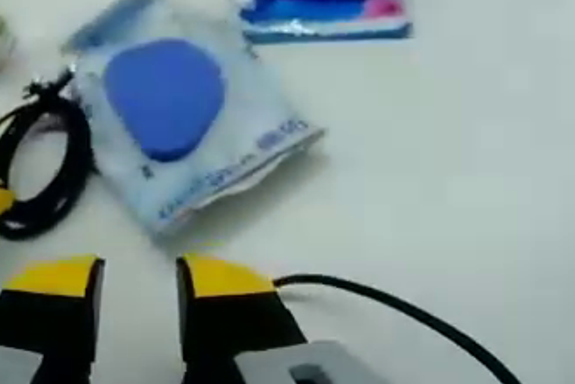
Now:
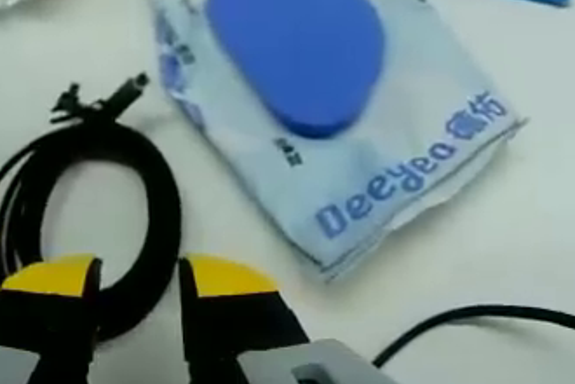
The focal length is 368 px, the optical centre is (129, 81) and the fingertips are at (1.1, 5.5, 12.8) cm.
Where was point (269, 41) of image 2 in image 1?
[140, 98]
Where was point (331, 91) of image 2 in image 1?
[178, 129]
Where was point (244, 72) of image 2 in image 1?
[124, 122]
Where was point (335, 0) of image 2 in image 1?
[190, 66]
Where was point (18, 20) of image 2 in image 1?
out of view
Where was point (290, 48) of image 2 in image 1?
[153, 102]
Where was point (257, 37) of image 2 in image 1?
[133, 97]
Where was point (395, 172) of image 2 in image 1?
[212, 175]
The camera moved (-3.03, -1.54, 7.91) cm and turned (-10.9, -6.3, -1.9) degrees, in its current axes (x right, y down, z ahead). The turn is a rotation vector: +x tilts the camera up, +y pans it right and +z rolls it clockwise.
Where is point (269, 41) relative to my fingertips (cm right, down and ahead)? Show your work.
In image 1: (140, 98)
Lens distortion: too large to triangulate
Depth: about 16.3 cm
Right of the camera: about 6.5 cm
Down from the camera: about -1.9 cm
From the fingertips = (right, down, depth) - fingertips = (6.5, -1.9, 16.3) - (1.1, 5.5, 12.8) = (5.4, -7.4, 3.5) cm
Is that point where the fingertips would close? no
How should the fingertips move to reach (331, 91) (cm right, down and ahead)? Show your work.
In image 1: (178, 129)
Lens distortion: too large to triangulate
Depth: about 13.4 cm
Right of the camera: about 8.2 cm
Down from the camera: about 0.4 cm
From the fingertips = (right, down, depth) - fingertips = (8.2, 0.4, 13.4) - (1.1, 5.5, 12.8) = (7.1, -5.1, 0.6) cm
Is that point where the fingertips would close? no
